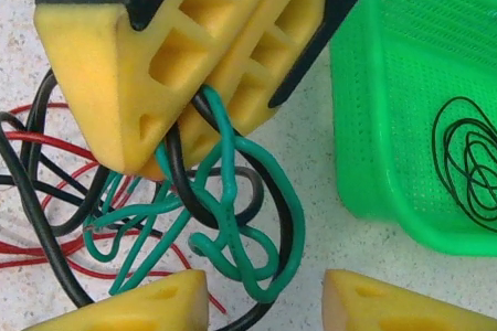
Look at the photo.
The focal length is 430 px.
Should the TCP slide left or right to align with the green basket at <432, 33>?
right

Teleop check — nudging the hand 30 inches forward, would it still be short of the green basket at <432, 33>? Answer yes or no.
no

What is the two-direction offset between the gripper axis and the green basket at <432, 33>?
right 7.3 inches, down 1.6 inches

